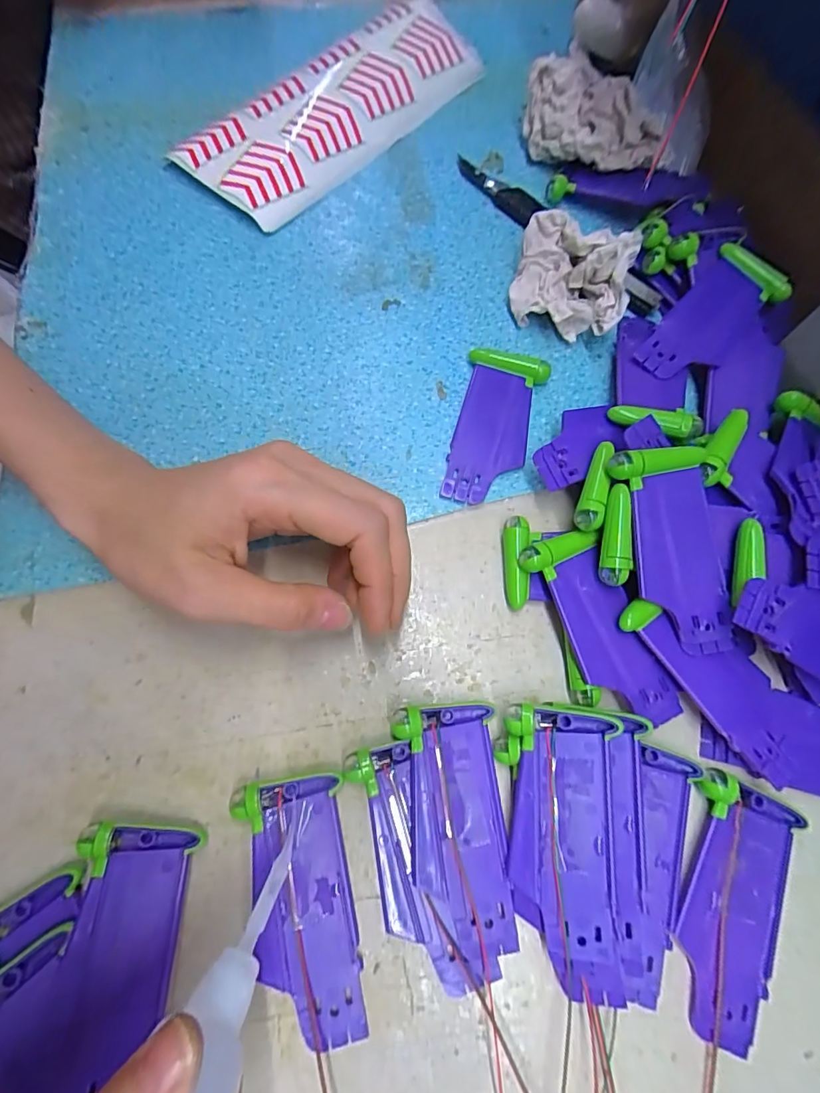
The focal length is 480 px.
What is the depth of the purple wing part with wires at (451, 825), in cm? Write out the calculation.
Edge pixels: (441, 705), (470, 960)
Real span: about 10.4 cm
Apparent span = sqrt((470 - 441)^2 + (960 - 705)^2) = 257 px
Distance = focal length * real span / apparent span = 480 * 10.4 / 257 = 19.4 cm
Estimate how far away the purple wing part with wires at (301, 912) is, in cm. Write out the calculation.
Edge pixels: (282, 779), (317, 1050)
Real span: about 10.4 cm
Apparent span = sqrt((317 - 282)^2 + (1050 - 779)^2) = 273 px
Distance = focal length * real span / apparent span = 480 * 10.4 / 273 = 18.3 cm
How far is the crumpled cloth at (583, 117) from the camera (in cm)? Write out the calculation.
Edge pixels: (521, 125), (662, 125)
Real span: about 8.9 cm
Apparent span = 662 - 521 = 141 px
Distance = focal length * real span / apparent span = 480 * 8.9 / 141 = 30.3 cm
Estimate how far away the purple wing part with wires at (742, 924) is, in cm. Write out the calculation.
Edge pixels: (761, 792), (702, 1041)
Real span: about 9.9 cm
Apparent span = sqrt((761 - 702)^2 + (1041 - 792)^2) = 256 px
Distance = focal length * real span / apparent span = 480 * 9.9 / 256 = 18.6 cm
